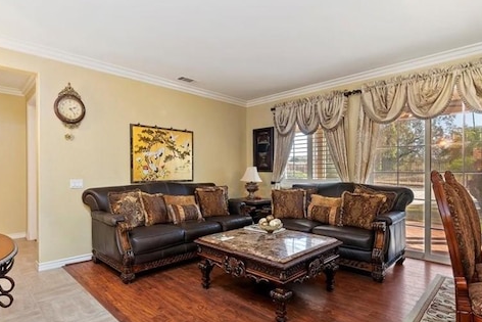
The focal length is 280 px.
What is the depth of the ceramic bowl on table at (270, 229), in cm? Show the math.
Endpoints: (257, 226), (282, 229)
True span ≈ 29.0 cm
Span in pixels = sqrt((282 - 257)^2 + (229 - 226)^2) = 25 px
Depth = focal length * true span / span in pixels = 280 * 29.0 / 25 = 324.8 cm
